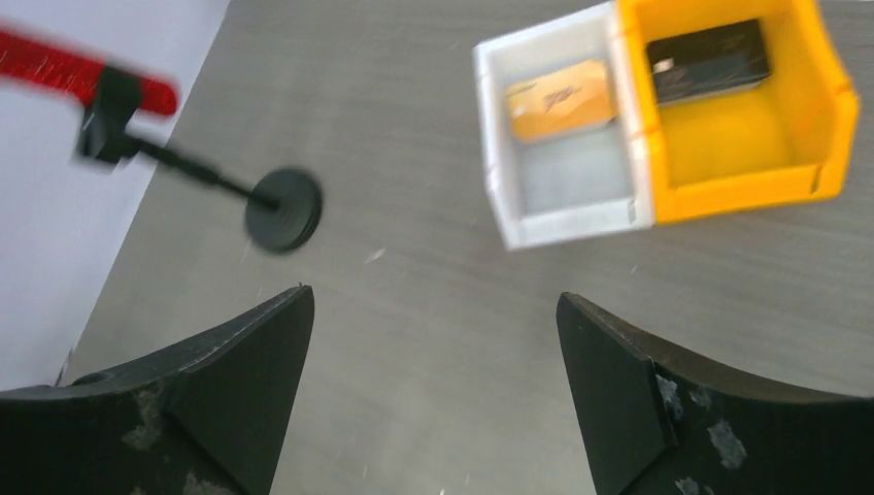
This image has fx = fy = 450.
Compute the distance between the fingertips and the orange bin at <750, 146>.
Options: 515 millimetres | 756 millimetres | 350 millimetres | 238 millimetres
350 millimetres
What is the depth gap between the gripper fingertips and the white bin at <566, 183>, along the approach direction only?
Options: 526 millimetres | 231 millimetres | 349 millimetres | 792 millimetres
231 millimetres
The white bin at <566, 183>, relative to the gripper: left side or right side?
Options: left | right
right
